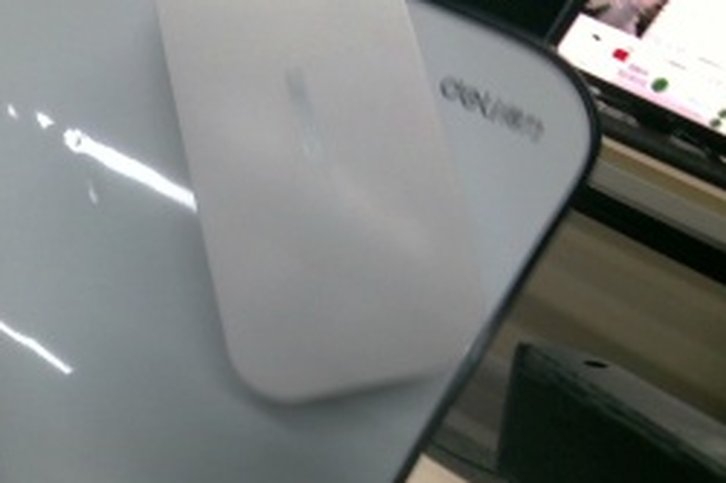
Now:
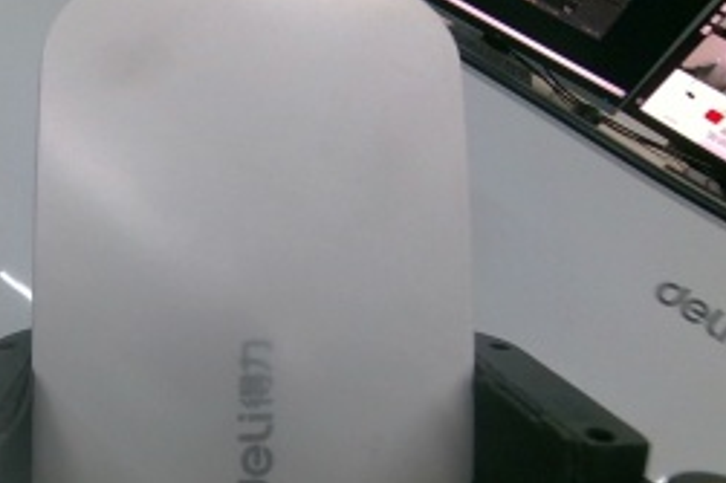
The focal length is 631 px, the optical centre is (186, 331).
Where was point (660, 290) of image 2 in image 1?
[443, 87]
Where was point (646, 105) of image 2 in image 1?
[560, 51]
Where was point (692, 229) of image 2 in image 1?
[461, 37]
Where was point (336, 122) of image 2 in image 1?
out of view
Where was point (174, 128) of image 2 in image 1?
out of view
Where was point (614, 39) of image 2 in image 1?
out of view
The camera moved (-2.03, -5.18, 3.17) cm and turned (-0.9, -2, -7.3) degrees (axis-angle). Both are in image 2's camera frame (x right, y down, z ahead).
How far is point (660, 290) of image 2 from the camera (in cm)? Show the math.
Match in image 1: (443, 87)
Lens distortion: small
Corrected for the turn = (443, 87) rotated by (0.9, 2, 7.3) degrees = (501, 108)
Shift in y = 108 - 290 = -182 px
Pixels from centre = 108 - 331 = -223 px
Depth = (focal length × move down - pixels from centre × move ahead) / shift = (631 × (-5.18) - (-223) × 3.17) / (-182) = (-3268.58 - (-706.91)) / (-182) = -2561.67 / (-182) = 14.1 cm
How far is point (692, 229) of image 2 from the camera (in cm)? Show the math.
Match in image 1: (461, 37)
Lens distortion: small
Corrected for the turn = (461, 37) rotated by (0.9, 2, 7.3) degrees = (527, 59)
Shift in y = 59 - 229 = -170 px
Pixels from centre = 59 - 331 = -272 px
Depth = (focal length × move down - pixels from centre × move ahead) / shift = (631 × (-5.18) - (-272) × 3.17) / (-170) = (-3268.58 - (-862.24)) / (-170) = -2406.34 / (-170) = 14.2 cm
